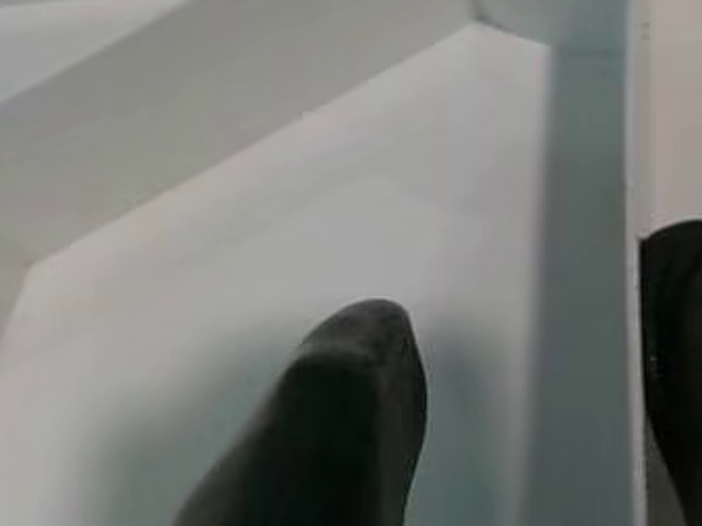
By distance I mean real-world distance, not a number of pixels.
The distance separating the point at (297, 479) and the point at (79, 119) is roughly 11.9 cm.
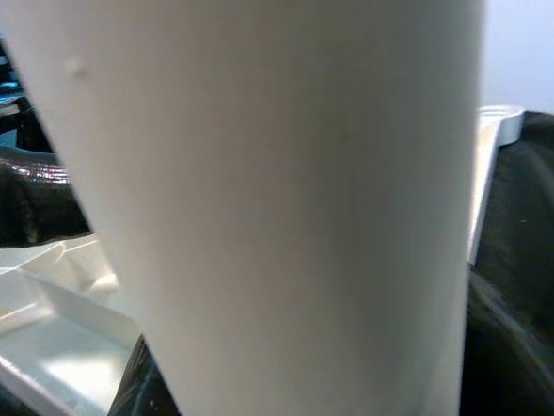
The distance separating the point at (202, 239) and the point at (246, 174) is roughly 1.0 cm.
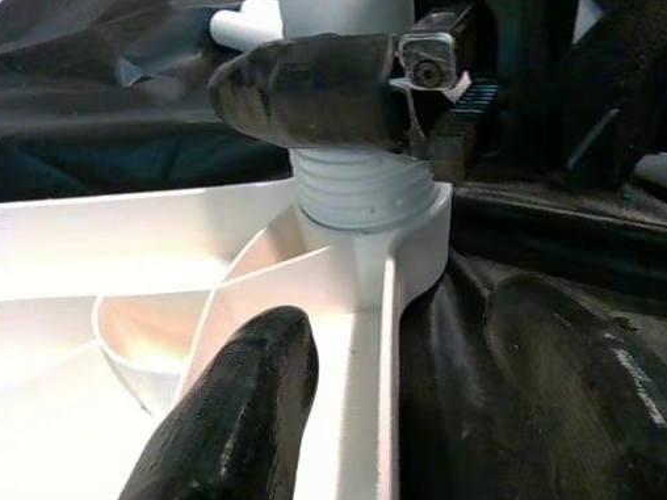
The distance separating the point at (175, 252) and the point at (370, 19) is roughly 11.4 cm.
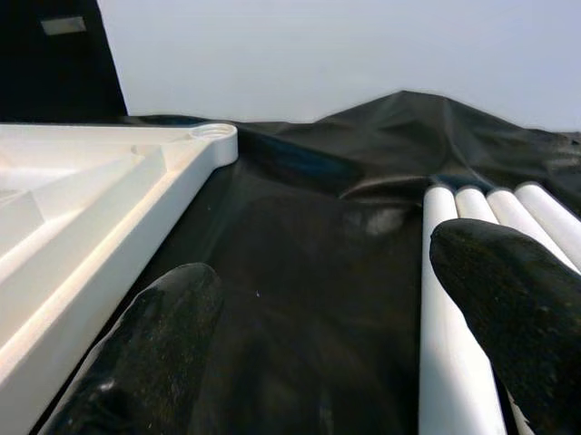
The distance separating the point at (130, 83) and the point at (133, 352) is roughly 61.8 cm.
